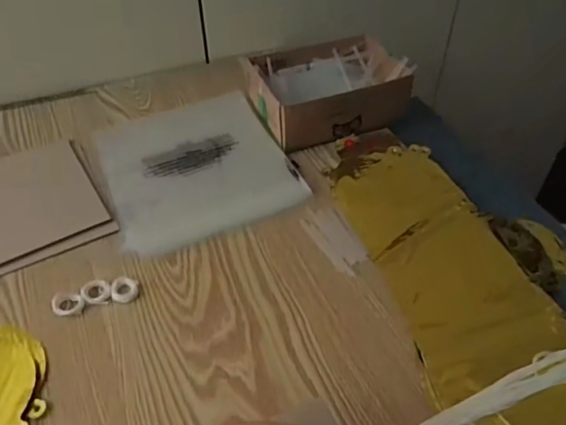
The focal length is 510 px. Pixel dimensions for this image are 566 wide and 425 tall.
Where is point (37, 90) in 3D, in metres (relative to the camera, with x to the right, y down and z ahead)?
(-0.355, -0.176, 0.747)

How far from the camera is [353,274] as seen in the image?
514mm

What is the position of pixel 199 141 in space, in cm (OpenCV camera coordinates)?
(-10.9, -9.3, 67.1)

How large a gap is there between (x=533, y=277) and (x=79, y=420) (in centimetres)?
45.2

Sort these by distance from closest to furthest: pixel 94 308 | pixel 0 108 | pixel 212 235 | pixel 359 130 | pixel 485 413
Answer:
pixel 485 413, pixel 94 308, pixel 212 235, pixel 359 130, pixel 0 108

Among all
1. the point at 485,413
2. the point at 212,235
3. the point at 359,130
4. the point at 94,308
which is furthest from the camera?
the point at 359,130

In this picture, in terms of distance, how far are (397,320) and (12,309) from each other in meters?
0.365

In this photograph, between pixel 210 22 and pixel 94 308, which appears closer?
pixel 94 308

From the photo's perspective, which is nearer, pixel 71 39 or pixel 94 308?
pixel 94 308

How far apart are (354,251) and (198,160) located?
231mm

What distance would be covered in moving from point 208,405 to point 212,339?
0.061 m

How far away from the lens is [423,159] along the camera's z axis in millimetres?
633

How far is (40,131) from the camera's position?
0.687 m

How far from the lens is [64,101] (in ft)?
2.432

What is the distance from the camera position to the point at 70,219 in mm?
574

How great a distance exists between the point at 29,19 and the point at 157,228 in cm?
37.9

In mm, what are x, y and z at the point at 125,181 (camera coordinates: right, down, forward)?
(-186, -37, 609)

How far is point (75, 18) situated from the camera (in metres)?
0.733

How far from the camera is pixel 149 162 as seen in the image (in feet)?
2.083

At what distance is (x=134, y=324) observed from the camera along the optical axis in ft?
1.571

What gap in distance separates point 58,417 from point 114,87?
0.508 metres

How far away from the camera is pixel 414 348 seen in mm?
457

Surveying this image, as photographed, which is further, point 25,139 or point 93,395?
point 25,139
